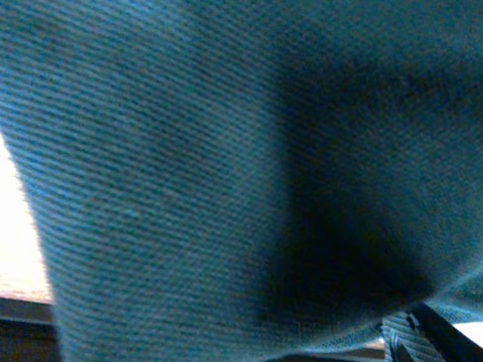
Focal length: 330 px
Input: What is the full left/right, up/down, forward/back move of the jaws toward the shirt cloth at (269, 151)?
Output: Left 0.3 cm, up 4.7 cm, back 0.5 cm.
